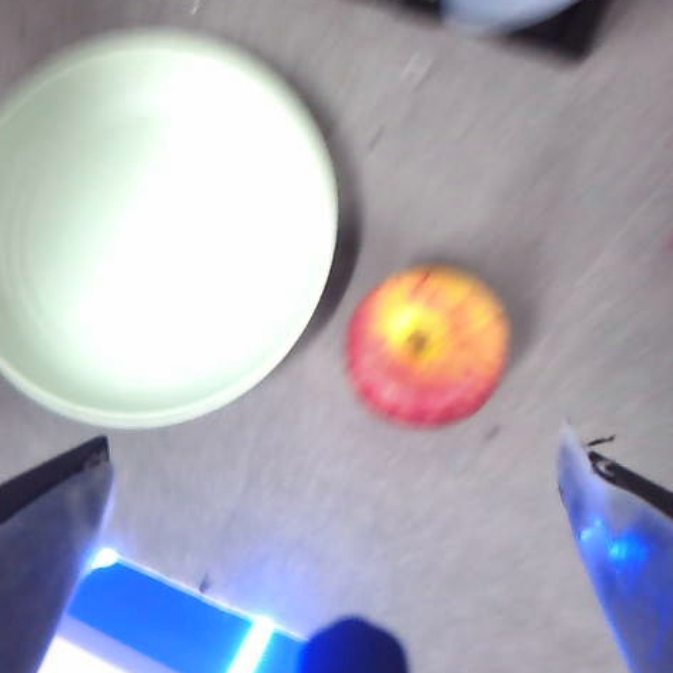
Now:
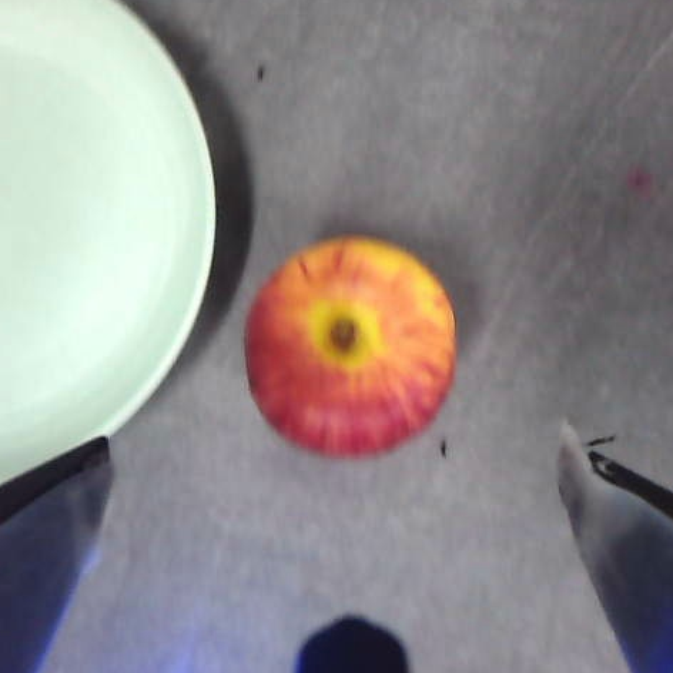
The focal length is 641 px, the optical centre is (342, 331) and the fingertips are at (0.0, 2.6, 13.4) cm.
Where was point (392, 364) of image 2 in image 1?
[451, 365]
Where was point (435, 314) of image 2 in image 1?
[488, 332]
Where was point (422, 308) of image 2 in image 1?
[478, 327]
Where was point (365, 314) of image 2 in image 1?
[435, 328]
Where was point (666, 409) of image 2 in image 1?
out of view
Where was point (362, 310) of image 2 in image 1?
[433, 324]
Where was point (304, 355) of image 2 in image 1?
[387, 352]
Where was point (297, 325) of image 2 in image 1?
[384, 330]
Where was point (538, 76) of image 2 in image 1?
[599, 152]
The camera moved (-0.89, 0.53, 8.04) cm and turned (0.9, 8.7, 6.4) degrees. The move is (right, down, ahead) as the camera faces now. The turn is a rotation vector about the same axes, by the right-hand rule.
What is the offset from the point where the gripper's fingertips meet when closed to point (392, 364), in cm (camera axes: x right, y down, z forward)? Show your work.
Same point in image 1: (451, 365)
Lens distortion: small
Corrected for the turn = (451, 365) rotated by (-0.9, -8.7, -6.4) degrees = (356, 368)
Parallax in x = 356 - 392 = -36 px
Pixels from centre = 356 - 342 = 14 px
Depth = (focal length * move right - pixels from centre * move ahead) / parallax = (641 * (-0.89) - 14 * 8.04) / (-36) = (-570.49 - 112.56) / (-36) = -683.05 / (-36) = 19.0 cm
Right of the camera = (x - centre x) * depth / focal length = (392 - 342) * 19.0 / 641 = 1.5 cm
Down from the camera = (y - centre y) * depth / focal length = (364 - 331) * 19.0 / 641 = 1.0 cm
Offset = (right, down, depth) - fingertips = (1.5, 1.0, 19.0) - (0.0, 2.6, 13.4) = (1.5, -1.6, 5.6) cm
Between the fingers? no
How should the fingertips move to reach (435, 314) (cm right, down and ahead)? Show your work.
Same point in image 1: (488, 332)
Lens distortion: small
Corrected for the turn = (488, 332) rotated by (-0.9, -8.7, -6.4) degrees = (388, 331)
Parallax in x = 388 - 435 = -47 px
Pixels from centre = 388 - 342 = 46 px
Depth = (focal length * move right - pixels from centre * move ahead) / parallax = (641 * (-0.89) - 46 * 8.04) / (-47) = (-570.49 - 369.84) / (-47) = -940.33 / (-47) = 20.0 cm
Right of the camera = (x - centre x) * depth / focal length = (435 - 342) * 20.0 / 641 = 2.9 cm
Down from the camera = (y - centre y) * depth / focal length = (314 - 331) * 20.0 / 641 = -0.5 cm
Offset = (right, down, depth) - fingertips = (2.9, -0.5, 20.0) - (0.0, 2.6, 13.4) = (2.9, -3.1, 6.6) cm
Between the fingers? no
